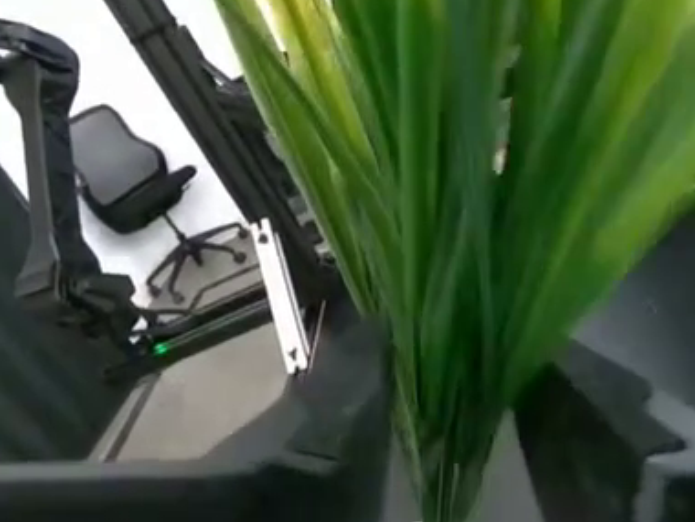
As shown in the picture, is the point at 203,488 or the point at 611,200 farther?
the point at 611,200

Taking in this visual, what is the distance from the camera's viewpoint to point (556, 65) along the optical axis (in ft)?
0.240

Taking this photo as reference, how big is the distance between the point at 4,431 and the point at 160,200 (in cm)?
126.5

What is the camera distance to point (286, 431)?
65 mm

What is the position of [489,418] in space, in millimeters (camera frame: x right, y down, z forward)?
(22, 24, 91)

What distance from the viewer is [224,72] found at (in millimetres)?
549

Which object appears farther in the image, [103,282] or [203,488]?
[103,282]

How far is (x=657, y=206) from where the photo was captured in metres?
0.076

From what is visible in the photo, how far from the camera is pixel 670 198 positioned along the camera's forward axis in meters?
0.077

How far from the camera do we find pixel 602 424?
6.6 cm

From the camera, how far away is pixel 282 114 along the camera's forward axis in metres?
0.090

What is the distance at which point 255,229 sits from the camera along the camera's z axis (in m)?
0.579

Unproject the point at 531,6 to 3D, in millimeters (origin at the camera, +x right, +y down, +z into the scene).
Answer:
(23, -32, 72)

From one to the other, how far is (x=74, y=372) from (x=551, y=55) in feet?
7.835

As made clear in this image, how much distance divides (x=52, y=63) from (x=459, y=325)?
605 millimetres

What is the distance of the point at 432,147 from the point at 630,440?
0.042 m
